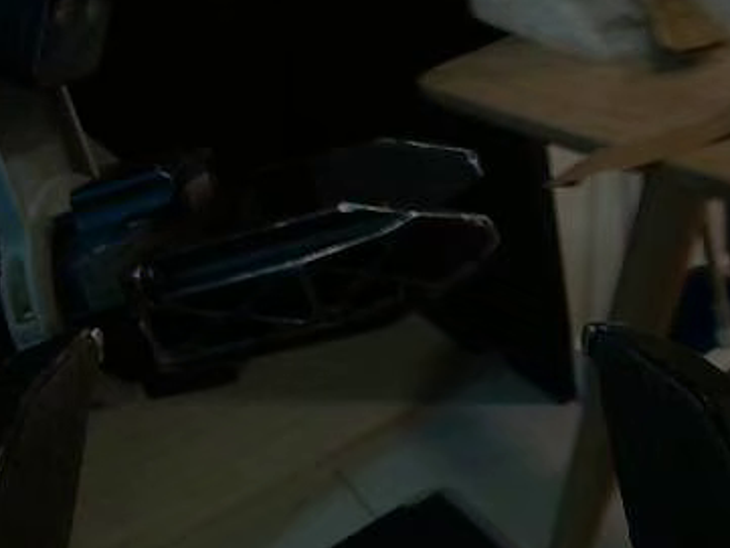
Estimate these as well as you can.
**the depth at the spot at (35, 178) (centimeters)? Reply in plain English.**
Maybe 18.2 cm.

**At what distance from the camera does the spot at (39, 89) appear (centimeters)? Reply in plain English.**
18.8 cm.

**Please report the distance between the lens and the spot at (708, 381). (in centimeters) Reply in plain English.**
That's 9.1 cm.

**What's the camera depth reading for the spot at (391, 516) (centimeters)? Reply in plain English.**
Looks like 111.2 cm.

